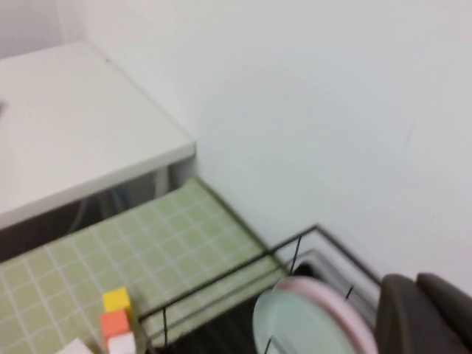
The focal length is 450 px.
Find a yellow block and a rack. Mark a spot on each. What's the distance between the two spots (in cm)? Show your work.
Yellow block: pixel (116, 299), depth ≈ 65.5 cm
Rack: pixel (187, 342), depth ≈ 63.7 cm
Difference in the image plane ≈ 11.9 cm
Depth difference = 65.5 − 63.7 = 1.8 cm
Distance = √(difference in the image plane² + depth difference²) = √(11.9² + 1.8²) = 12.0 cm
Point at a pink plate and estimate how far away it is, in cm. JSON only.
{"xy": [308, 287], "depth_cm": 53.9}
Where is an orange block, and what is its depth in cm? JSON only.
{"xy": [115, 324], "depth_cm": 62.5}
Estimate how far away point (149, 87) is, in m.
1.056
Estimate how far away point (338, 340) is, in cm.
51.2
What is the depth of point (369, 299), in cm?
65.9
